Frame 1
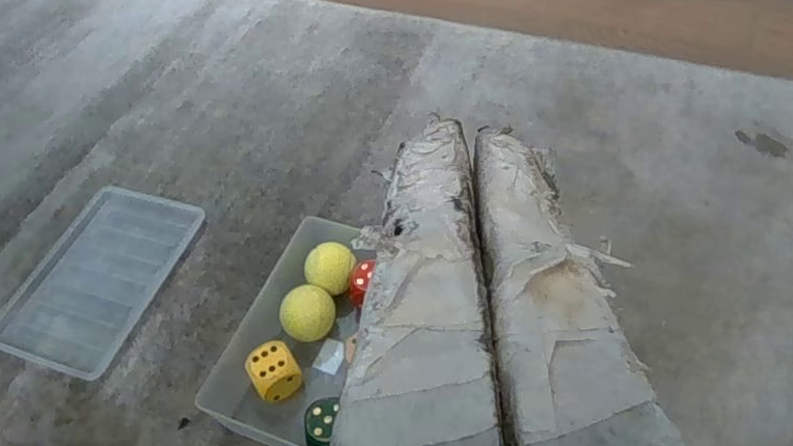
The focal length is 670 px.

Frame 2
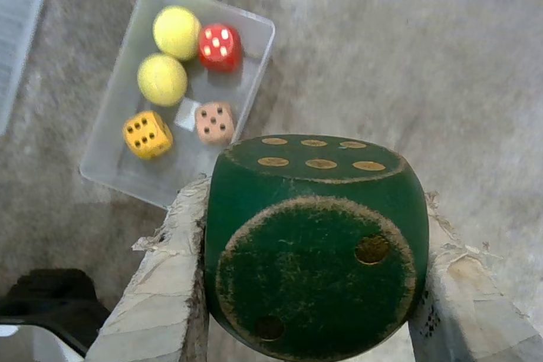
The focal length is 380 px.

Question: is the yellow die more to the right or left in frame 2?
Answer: left

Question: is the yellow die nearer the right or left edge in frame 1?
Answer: left

